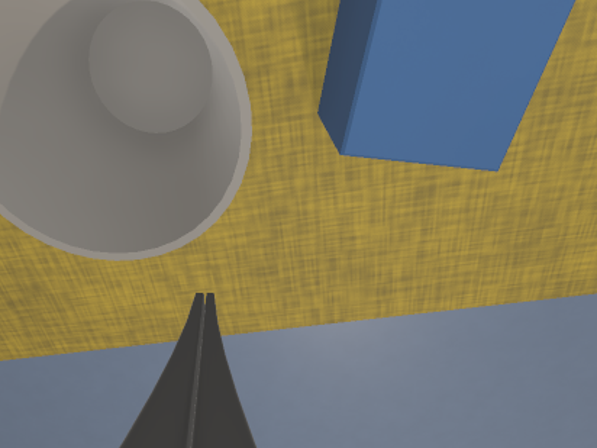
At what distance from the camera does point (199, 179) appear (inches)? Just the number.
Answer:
6.3
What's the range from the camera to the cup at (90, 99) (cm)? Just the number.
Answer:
19.1
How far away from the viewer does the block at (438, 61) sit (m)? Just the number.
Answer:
0.155
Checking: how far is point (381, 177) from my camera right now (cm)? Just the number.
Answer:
24.0
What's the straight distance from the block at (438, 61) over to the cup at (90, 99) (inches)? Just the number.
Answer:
5.6
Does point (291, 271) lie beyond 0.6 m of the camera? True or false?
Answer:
False
